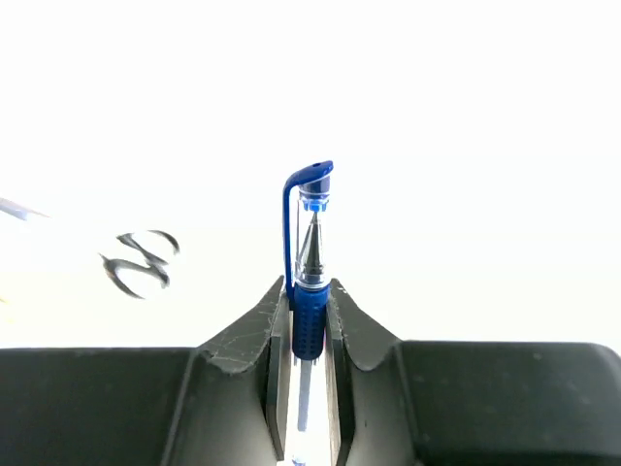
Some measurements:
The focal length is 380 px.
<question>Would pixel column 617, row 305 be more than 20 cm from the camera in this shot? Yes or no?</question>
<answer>Yes.</answer>
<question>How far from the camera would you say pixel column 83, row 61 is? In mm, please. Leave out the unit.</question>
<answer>324</answer>
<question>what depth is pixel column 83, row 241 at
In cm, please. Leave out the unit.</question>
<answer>29.9</answer>
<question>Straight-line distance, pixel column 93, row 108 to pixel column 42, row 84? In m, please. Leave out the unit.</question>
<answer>0.038</answer>
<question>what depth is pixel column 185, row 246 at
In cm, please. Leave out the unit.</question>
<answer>35.9</answer>
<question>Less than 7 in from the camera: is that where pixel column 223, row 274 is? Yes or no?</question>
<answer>No.</answer>
